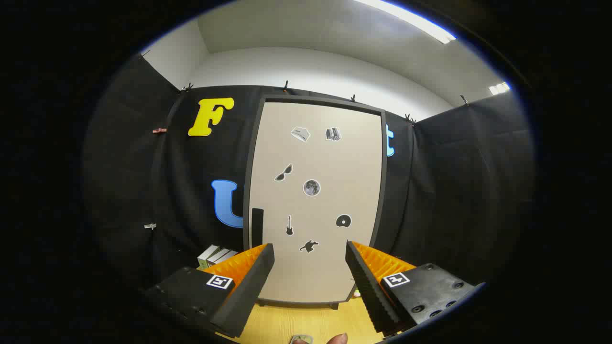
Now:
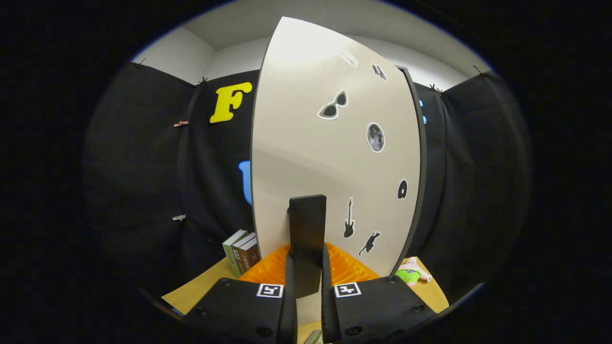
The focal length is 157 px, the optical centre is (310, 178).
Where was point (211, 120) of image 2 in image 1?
[189, 133]
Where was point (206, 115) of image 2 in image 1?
[185, 126]
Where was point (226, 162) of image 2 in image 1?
[200, 177]
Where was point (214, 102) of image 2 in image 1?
[195, 113]
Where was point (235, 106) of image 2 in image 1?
[214, 122]
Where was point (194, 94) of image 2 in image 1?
[177, 101]
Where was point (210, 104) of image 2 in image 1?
[191, 115]
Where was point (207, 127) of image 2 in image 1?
[184, 139]
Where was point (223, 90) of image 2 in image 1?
[206, 102]
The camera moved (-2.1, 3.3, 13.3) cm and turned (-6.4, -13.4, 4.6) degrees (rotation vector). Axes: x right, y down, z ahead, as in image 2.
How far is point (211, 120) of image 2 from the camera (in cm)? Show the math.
Same point in image 1: (189, 133)
Lens distortion: too large to triangulate
Depth by eye ~ 74.5 cm
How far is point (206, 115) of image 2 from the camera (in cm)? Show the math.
Same point in image 1: (185, 126)
Lens distortion: too large to triangulate
Depth by eye ~ 74.3 cm
